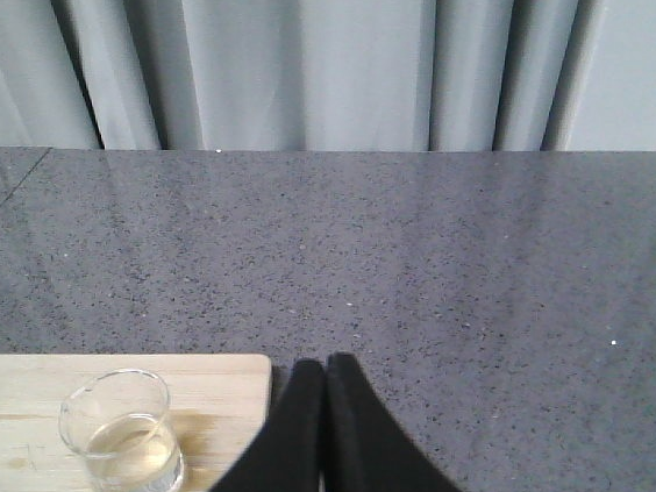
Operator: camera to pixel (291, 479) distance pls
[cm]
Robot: ~7.3 centimetres.
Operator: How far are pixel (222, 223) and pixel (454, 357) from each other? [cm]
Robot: ~24.6 centimetres.
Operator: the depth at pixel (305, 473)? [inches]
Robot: ~2.9 inches.
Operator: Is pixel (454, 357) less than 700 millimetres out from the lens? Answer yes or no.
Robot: Yes.
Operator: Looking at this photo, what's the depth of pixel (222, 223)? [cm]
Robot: ~52.4 centimetres.
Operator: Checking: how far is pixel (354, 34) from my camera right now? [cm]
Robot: ~56.9 centimetres.
